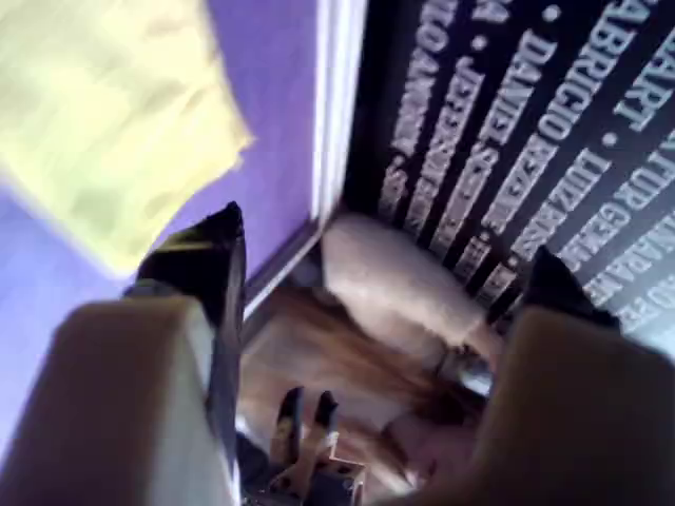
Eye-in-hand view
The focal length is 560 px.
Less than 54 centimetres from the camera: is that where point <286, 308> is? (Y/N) N
